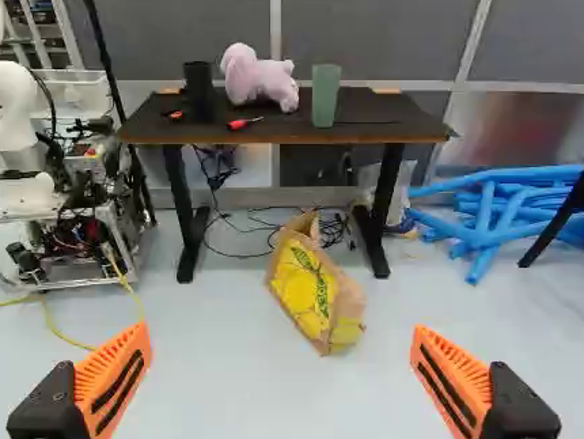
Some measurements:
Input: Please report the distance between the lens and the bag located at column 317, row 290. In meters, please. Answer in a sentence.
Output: From the lens, the bag located at column 317, row 290 is about 1.13 metres away.
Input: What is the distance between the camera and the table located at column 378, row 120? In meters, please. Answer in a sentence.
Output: The camera is separated from the table located at column 378, row 120 by 1.20 metres.
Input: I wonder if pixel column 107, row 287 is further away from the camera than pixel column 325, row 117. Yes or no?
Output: yes
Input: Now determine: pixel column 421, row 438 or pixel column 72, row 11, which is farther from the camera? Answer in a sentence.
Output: Depth comparison of pixel column 421, row 438 and pixel column 72, row 11: the farther is pixel column 72, row 11.
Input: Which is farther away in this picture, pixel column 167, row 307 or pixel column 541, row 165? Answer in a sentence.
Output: For pixel column 167, row 307 versus pixel column 541, row 165, the deeper object is pixel column 541, row 165.
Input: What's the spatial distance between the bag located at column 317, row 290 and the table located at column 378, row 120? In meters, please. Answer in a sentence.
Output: Taking depth into account, the bag located at column 317, row 290 and the table located at column 378, row 120 are 0.63 metres apart.
